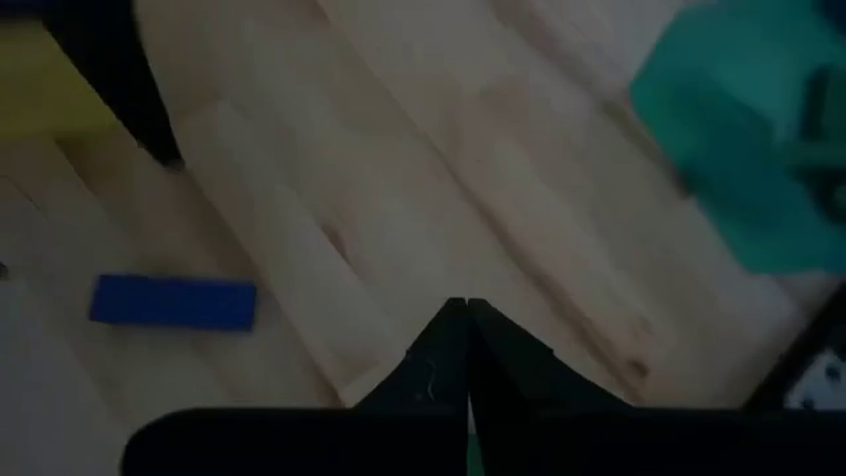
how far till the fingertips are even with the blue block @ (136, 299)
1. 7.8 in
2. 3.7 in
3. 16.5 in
2
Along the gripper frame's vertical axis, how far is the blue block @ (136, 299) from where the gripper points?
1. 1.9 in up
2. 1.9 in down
2
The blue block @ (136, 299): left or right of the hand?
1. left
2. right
1
